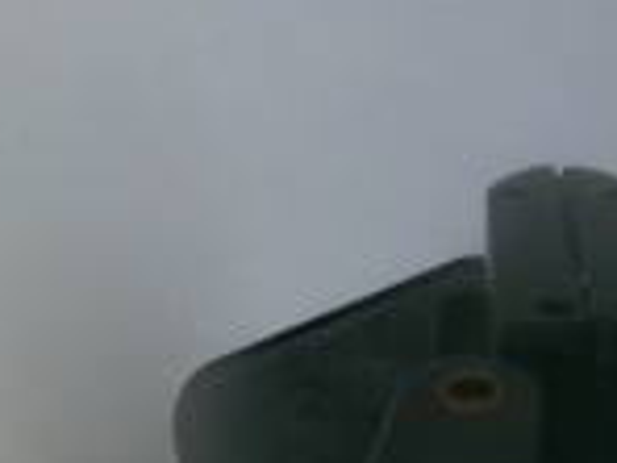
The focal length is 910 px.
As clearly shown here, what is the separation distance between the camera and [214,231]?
0.744 feet

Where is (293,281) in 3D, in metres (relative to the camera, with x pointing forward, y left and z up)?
(0.213, 0.002, -0.011)

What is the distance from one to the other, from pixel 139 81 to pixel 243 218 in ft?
0.20

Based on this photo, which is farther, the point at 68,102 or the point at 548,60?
the point at 68,102

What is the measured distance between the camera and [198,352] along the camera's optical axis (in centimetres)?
21.3

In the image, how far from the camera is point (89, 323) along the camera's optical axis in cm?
22.6

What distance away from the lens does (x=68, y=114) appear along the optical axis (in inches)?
10.31

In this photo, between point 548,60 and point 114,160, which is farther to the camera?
point 114,160

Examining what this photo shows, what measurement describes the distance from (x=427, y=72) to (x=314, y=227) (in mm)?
49

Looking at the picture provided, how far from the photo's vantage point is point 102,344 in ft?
0.73

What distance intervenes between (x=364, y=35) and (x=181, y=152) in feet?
0.18

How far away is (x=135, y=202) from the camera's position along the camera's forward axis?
240mm

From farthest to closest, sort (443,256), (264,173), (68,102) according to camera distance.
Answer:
(68,102), (264,173), (443,256)

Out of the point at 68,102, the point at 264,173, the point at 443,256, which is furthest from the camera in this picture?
the point at 68,102

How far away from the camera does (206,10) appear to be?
0.27 m

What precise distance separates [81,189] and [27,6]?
7.5 cm

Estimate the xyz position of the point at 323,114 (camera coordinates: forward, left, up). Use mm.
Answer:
(233, -4, 30)

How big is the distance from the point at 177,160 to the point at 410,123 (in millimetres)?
62

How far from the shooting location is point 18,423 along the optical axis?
22.0cm

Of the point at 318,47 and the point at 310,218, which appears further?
the point at 318,47

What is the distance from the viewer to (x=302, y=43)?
9.71 inches

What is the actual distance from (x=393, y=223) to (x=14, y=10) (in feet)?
0.48

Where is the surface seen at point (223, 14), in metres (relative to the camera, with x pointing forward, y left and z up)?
(0.262, 0.023, 0.061)
